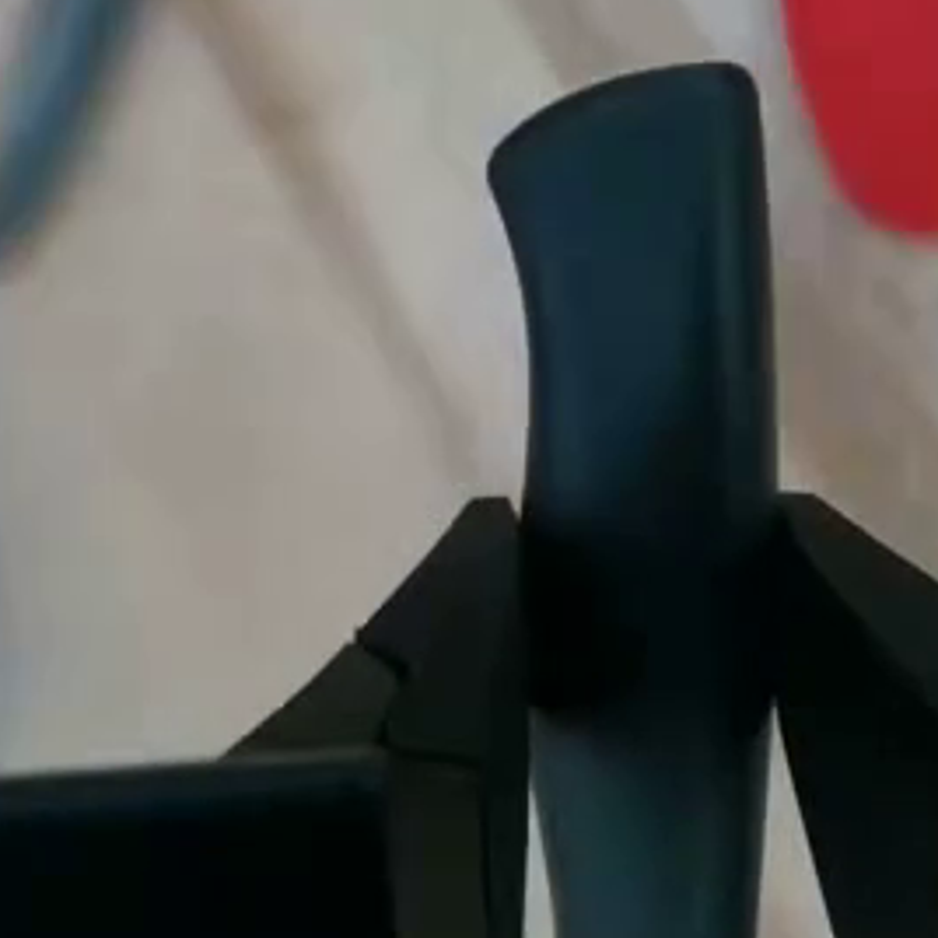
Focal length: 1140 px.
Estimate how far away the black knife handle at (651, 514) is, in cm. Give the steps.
True size: about 2.1 cm
Edge pixels: (523, 523), (774, 507)
Apparent size = sqrt((774 - 523)^2 + (523 - 507)^2) = 252 px
Depth = focal length * true size / apparent size = 1140 * 2.1 / 252 = 9.5 cm
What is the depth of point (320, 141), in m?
0.178
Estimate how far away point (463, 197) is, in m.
0.172
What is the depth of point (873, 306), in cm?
15.9
